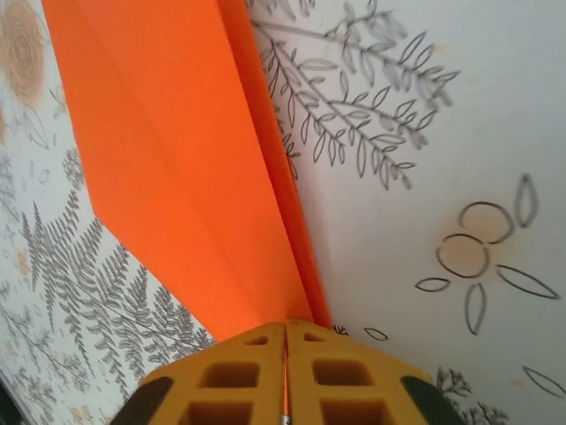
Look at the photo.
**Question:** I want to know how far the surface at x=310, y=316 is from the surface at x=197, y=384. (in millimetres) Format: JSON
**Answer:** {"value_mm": 34}

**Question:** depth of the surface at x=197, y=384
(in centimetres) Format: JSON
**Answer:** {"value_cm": 6.3}

